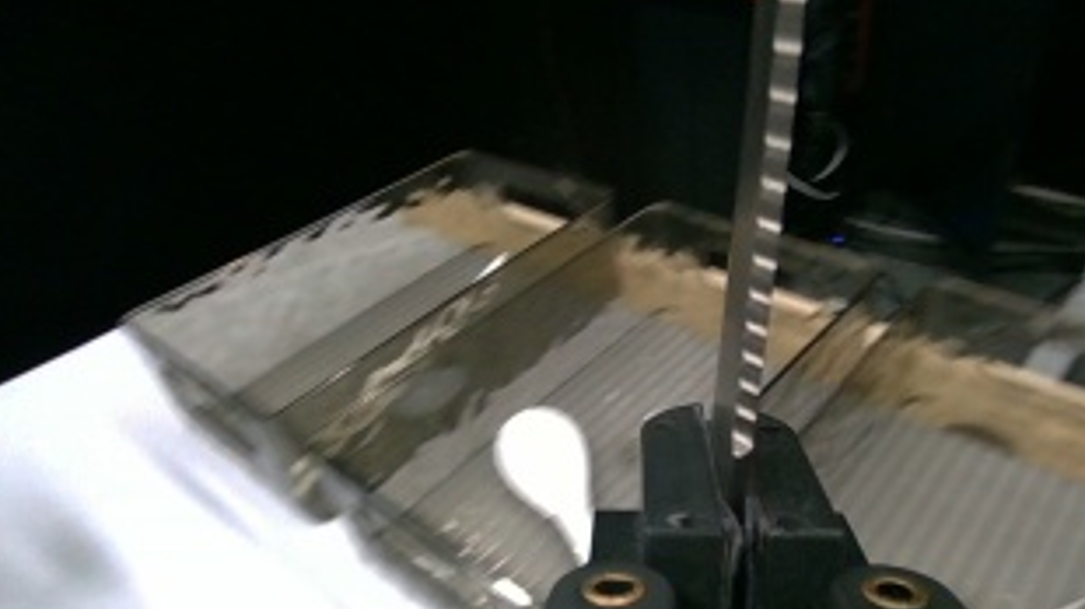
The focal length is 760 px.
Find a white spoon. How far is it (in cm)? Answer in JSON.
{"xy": [537, 442], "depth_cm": 40.1}
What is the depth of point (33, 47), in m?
0.651
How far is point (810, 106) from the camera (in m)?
1.751
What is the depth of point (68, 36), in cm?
67.2
